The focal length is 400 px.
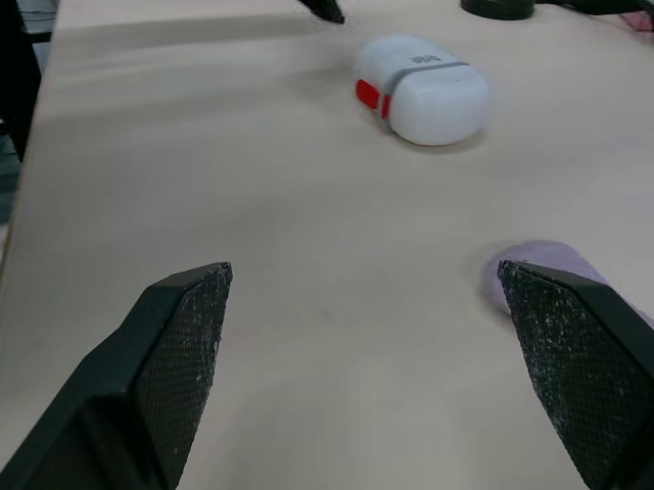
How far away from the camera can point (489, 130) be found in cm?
28.9

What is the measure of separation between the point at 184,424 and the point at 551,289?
0.075 m

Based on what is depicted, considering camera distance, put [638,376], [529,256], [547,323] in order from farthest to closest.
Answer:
[529,256], [547,323], [638,376]

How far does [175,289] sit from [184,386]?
18 mm

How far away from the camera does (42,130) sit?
27.5cm

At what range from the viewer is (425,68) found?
0.256 meters

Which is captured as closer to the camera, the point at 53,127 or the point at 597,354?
the point at 597,354

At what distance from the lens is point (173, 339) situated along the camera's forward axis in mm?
67

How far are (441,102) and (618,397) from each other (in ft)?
0.711

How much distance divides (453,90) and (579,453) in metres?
0.223

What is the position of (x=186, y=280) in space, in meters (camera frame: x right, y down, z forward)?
(-0.029, 0.007, 0.081)

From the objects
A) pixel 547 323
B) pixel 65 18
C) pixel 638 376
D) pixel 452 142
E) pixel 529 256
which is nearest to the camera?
pixel 638 376

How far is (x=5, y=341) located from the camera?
0.158 meters

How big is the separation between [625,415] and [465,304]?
0.360 feet

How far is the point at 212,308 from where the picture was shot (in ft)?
0.291

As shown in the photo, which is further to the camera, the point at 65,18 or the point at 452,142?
the point at 65,18

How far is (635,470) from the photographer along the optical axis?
0.061 meters

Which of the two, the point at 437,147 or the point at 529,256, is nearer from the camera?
the point at 529,256

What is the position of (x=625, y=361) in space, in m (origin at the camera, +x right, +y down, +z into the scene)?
(0.046, 0.018, 0.061)

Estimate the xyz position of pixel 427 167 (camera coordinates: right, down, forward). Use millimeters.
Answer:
(62, -48, 249)

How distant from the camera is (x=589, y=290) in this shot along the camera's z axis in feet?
0.243

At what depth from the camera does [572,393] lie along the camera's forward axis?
75mm

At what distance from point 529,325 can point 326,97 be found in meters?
0.267
